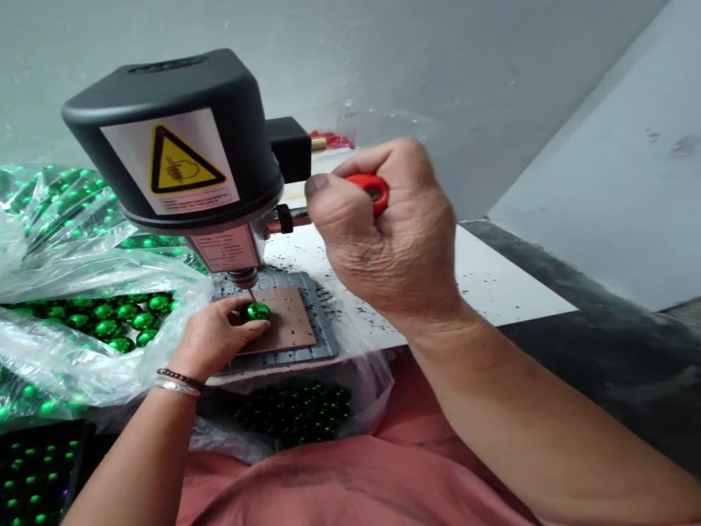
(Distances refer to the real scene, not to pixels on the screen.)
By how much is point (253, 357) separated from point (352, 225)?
27.2 cm

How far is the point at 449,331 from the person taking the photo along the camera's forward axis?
15.4 centimetres

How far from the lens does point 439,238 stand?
13.3 cm

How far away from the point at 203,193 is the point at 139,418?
0.802 ft

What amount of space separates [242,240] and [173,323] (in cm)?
21.7

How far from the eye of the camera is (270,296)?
0.354 metres

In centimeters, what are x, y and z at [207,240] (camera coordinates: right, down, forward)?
(-8.9, -2.0, 15.2)

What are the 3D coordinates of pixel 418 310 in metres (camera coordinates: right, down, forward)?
(0.031, 0.031, 0.146)

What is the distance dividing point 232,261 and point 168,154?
0.367 feet

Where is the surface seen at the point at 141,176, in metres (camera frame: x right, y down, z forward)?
(-0.079, -0.046, 0.085)

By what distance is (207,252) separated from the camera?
0.163 meters

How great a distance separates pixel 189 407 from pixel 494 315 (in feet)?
1.300

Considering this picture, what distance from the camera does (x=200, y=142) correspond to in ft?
0.302

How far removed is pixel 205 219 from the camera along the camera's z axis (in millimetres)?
109

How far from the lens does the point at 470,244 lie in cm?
52.7

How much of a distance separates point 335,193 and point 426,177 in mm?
41

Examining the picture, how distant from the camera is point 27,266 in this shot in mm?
236

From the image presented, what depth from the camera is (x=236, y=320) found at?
301 mm
